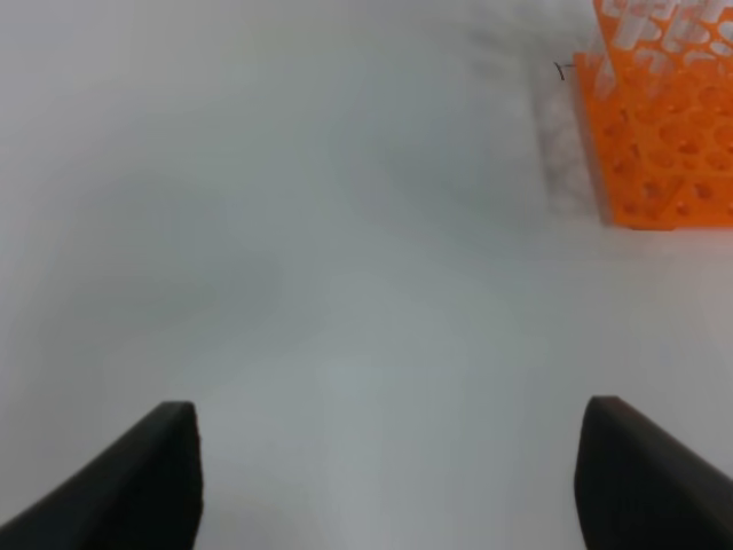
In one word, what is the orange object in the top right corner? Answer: Rack
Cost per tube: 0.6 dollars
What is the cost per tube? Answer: 0.6 dollars
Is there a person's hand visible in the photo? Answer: No, there is no hand in view.
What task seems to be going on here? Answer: Handling test tubes
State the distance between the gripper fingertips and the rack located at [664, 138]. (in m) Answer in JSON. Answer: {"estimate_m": 0.349}
